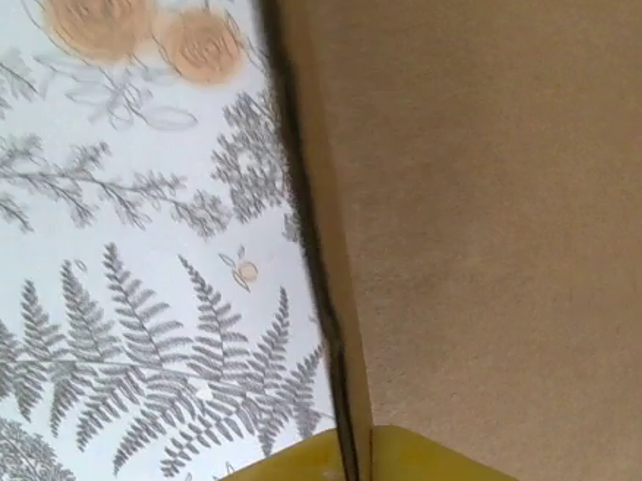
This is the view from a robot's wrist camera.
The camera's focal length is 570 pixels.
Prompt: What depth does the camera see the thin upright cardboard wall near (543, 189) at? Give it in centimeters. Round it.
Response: about 20 cm

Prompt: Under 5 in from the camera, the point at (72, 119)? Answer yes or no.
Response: no

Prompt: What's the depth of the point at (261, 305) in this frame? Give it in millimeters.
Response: about 243 mm

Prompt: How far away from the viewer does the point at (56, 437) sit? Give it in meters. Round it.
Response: about 0.25 m

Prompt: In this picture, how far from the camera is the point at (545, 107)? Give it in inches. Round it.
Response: about 8 in

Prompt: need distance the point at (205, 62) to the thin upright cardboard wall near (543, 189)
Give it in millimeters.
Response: about 137 mm

